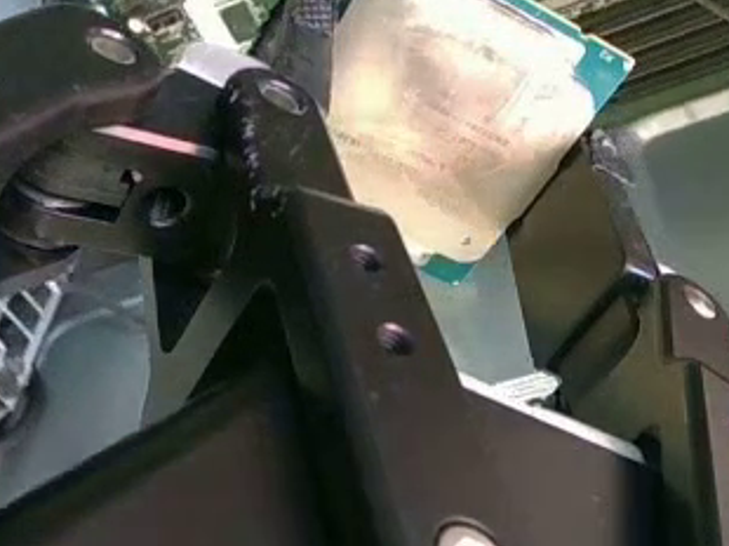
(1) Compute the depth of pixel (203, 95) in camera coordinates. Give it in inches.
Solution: Roughly 4.5 inches.
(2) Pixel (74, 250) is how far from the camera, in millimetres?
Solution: Roughly 102 millimetres.
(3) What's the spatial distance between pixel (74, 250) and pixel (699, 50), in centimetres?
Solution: Roughly 26.3 centimetres.
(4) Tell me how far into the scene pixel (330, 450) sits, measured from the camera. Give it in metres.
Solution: Roughly 0.071 metres.
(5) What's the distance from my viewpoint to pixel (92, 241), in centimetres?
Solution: Roughly 10.3 centimetres.
